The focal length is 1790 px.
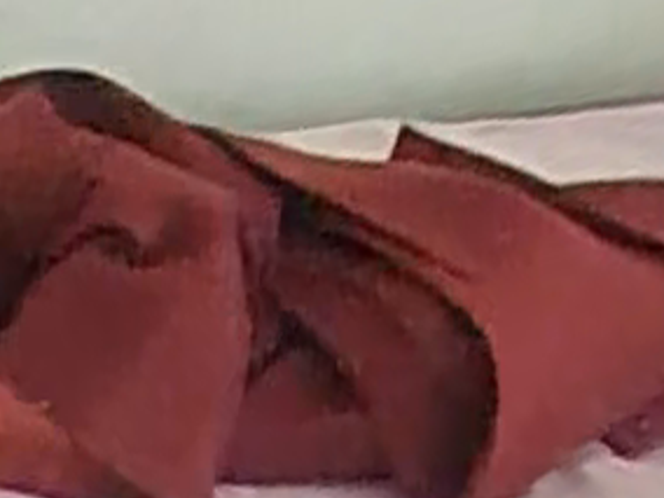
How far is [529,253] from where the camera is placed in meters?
0.732

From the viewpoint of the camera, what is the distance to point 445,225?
2.379 ft

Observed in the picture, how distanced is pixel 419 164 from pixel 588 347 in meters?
0.105

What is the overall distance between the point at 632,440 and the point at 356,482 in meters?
0.120

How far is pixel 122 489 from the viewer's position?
70.3cm

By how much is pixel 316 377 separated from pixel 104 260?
0.329 ft

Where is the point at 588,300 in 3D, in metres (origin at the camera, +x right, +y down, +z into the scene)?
(0.103, 0.021, 0.739)

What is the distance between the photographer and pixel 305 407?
69.8cm

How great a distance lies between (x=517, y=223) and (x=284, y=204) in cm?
9.6

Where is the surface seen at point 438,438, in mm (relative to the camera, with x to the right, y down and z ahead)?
(44, 79, 751)

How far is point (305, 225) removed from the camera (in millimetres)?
754

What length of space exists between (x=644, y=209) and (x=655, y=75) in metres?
0.543

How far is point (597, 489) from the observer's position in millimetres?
751

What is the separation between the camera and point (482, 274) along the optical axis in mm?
727

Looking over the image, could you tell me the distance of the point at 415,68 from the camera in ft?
4.053

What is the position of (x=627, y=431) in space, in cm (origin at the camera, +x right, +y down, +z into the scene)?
(12.3, 7.6, 76.2)

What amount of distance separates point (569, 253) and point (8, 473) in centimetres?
24.3

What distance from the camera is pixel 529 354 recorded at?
0.732 metres
